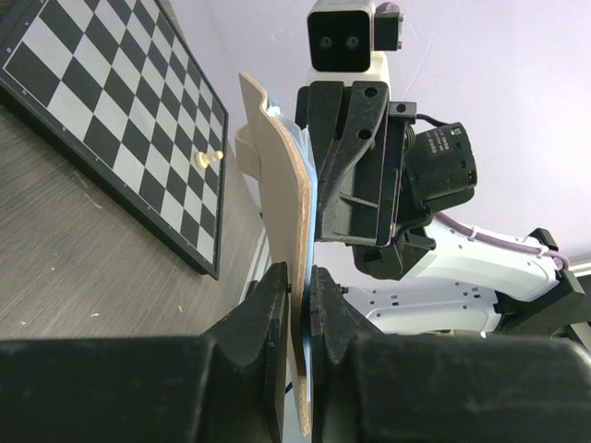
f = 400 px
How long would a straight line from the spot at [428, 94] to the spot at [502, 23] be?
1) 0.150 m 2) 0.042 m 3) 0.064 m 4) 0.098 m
1)
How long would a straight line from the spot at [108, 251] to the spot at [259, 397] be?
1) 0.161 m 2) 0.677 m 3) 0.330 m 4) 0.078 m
3)
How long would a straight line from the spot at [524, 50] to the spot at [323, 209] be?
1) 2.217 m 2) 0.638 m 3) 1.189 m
2)
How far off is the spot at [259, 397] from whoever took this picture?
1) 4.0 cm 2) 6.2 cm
2)
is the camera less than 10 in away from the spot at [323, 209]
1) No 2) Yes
2)
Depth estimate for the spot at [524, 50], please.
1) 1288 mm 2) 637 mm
2)
